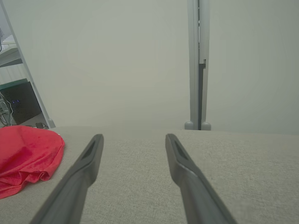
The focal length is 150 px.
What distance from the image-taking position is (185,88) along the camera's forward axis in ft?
2.24

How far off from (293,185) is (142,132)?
0.30 metres

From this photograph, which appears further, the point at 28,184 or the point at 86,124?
the point at 86,124

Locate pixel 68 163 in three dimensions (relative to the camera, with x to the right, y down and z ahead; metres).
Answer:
(-0.176, 0.113, 0.307)

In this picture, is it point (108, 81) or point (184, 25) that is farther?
point (108, 81)

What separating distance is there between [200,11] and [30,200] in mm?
711

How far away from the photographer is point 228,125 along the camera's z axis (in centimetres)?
68.2

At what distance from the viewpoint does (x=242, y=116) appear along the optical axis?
2.137 feet

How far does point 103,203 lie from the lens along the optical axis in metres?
0.21

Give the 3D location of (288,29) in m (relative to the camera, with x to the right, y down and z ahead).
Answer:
(0.424, -0.253, 0.514)

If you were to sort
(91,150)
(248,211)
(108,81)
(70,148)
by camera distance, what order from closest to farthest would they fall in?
(91,150) → (248,211) → (70,148) → (108,81)

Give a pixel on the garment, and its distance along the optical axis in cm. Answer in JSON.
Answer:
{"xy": [4, 164], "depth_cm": 26.2}

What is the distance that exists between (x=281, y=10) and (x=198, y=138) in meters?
0.48

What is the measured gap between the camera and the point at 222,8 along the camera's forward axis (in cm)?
54.8

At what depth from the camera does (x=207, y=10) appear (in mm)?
561

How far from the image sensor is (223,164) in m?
0.27

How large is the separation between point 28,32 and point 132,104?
0.72m

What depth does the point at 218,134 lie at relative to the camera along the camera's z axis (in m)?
0.38
